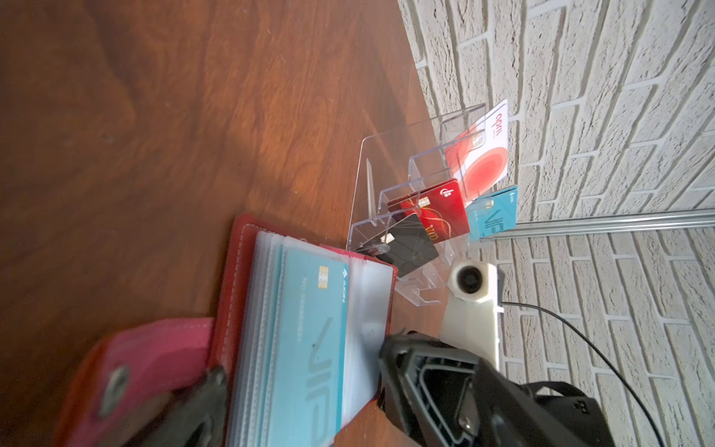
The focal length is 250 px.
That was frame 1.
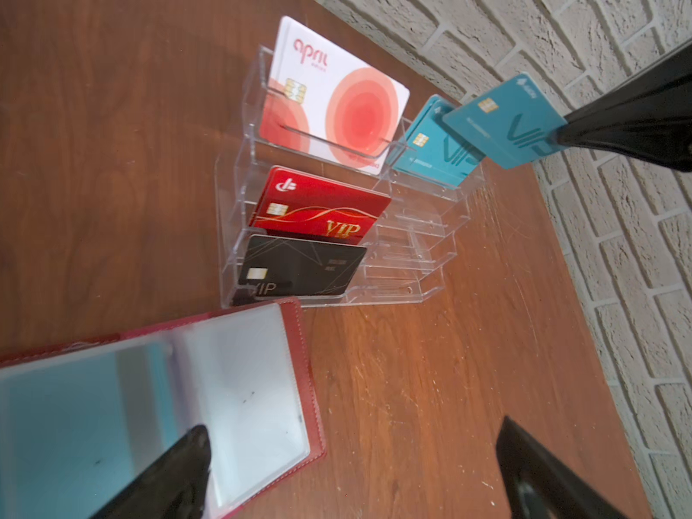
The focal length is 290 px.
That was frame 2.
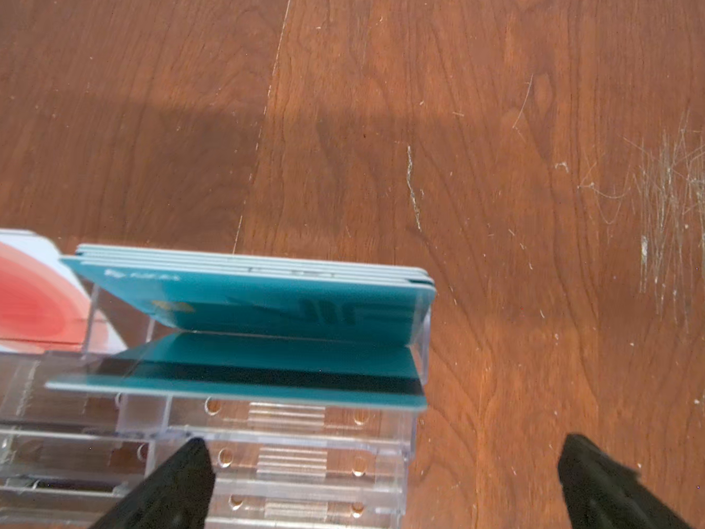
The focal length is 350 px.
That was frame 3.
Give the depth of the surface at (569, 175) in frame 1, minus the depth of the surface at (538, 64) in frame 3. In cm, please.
38.1 cm
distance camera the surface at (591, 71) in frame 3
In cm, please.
22.2 cm
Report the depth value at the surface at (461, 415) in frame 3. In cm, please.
19.0 cm
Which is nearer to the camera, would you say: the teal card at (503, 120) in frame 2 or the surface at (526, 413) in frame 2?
the teal card at (503, 120) in frame 2
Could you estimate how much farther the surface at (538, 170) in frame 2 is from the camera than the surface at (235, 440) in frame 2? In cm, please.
55.8 cm
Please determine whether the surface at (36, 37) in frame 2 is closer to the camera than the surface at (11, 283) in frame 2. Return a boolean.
false
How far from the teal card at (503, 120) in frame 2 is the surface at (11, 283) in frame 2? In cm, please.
28.1 cm
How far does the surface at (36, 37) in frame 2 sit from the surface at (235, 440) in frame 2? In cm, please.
25.3 cm
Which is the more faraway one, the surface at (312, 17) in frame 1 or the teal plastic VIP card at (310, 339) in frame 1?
the surface at (312, 17) in frame 1
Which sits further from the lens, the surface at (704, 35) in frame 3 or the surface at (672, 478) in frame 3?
the surface at (704, 35) in frame 3
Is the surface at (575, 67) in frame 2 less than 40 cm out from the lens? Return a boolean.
false
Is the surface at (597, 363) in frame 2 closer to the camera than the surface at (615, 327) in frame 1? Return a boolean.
true
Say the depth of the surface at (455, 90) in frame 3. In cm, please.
22.6 cm
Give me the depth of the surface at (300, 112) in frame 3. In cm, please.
23.1 cm
